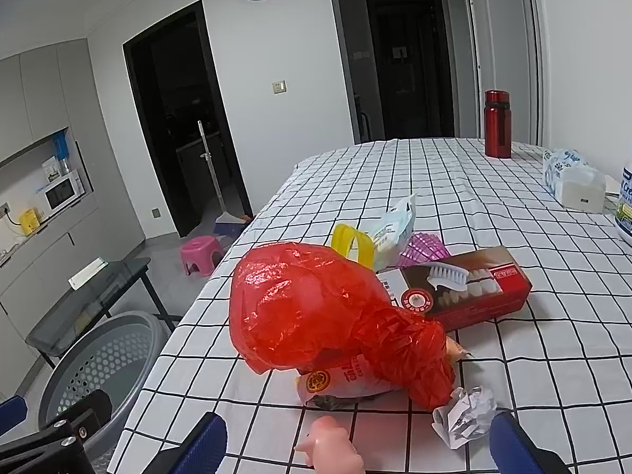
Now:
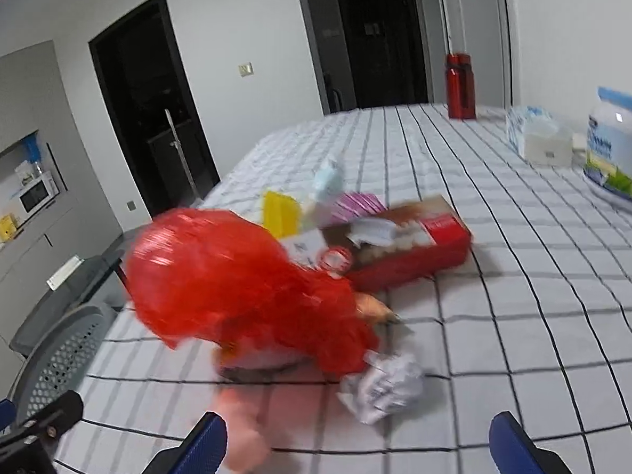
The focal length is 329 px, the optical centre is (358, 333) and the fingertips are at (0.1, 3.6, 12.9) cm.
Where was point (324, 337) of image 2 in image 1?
[418, 372]
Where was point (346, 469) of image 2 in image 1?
out of view
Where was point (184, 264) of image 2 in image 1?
[297, 298]
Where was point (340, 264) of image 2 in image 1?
[421, 305]
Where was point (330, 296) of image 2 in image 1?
[425, 336]
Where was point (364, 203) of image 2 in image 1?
[432, 246]
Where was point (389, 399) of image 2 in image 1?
[473, 429]
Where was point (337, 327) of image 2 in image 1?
[430, 364]
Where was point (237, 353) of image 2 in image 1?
[328, 382]
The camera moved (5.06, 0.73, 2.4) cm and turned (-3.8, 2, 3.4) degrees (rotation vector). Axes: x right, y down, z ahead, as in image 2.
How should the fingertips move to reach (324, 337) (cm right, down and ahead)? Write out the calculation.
Match in image 1: (418, 372)
Lens distortion: small
Without the rotation = (418, 372) rotated by (3.8, -2, -3.4) degrees = (407, 347)
Shift in x = 407 − 324 = 83 px
Pixels from centre = 407 − 358 = 49 px
Depth = (focal length × move right − pixels from centre × move ahead) ÷ shift = (329 × 5.06 − 49 × 2.4) ÷ 83 = (1664.74 − 117.6) ÷ 83 = 1547.14 ÷ 83 = 18.6 cm
Right of the camera = (x − centre x) × depth ÷ focal length = (324 − 358) × 18.6 ÷ 329 = -1.9 cm
Down from the camera = (y − centre y) × depth ÷ focal length = (337 − 333) × 18.6 ÷ 329 = 0.2 cm
From the fingertips = (right, down, depth) − fingertips = (-1.9, 0.2, 18.6) − (0.1, 3.6, 12.9) = (-2.0, -3.4, 5.7) cm
Between the fingers? no
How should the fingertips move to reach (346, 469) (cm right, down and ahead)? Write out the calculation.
Match in image 1: out of view, so can't triangulate
Depth ≈ 16.2 cm
Right of the camera ≈ -0.6 cm
Down from the camera ≈ 7.1 cm
From the fingertips = (right, down, depth) − fingertips = (-0.6, 7.1, 16.2) − (0.1, 3.6, 12.9) = (-0.7, 3.5, 3.3) cm
Between the fingers? no
